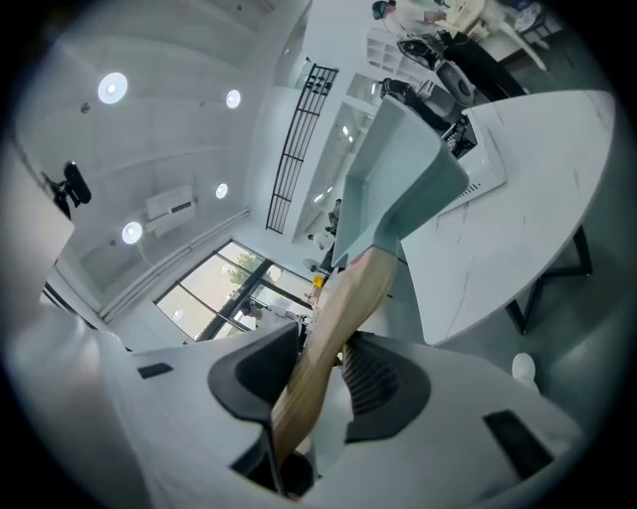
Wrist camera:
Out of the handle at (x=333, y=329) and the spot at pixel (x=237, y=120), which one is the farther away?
the spot at pixel (x=237, y=120)

